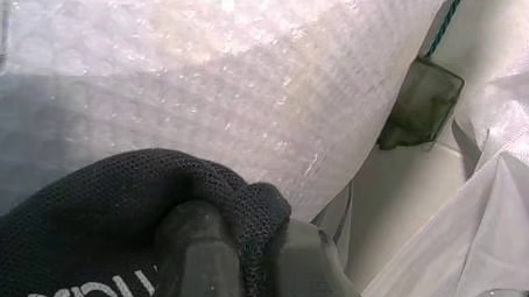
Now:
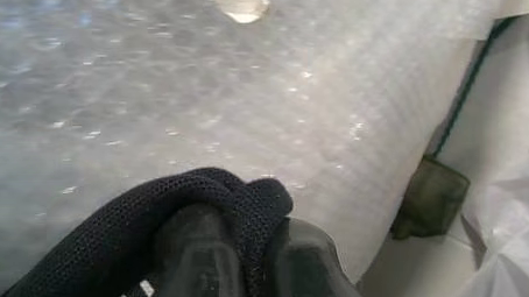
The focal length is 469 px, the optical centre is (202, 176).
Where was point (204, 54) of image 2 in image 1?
out of view
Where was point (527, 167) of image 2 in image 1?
[527, 61]
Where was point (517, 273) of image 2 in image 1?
[517, 171]
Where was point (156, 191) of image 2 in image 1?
moved
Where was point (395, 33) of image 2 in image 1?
out of view
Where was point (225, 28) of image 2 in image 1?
out of view
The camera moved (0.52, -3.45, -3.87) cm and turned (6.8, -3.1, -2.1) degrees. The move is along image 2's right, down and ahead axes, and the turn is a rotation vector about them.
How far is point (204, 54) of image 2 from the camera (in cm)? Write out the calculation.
In image 1: out of view, so can't triangulate
Depth by eye ≈ 13.2 cm
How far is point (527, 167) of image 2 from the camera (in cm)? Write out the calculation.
In image 1: (527, 61)
Lens distortion: small
Without the rotation = (527, 61) rotated by (-6.8, 3.1, 2.1) degrees = (562, 128)
Parallax in y = 128 − 167 = -39 px
Pixels from centre = 128 − 176 = -48 px
Depth = (focal length × move down − pixels from centre × move ahead) / parallax = (469 × (-3.45) − (-48) × (-3.87)) / (-39) = (-1618.05 − 185.76) / (-39) = -1803.81 / (-39) = 46.3 cm
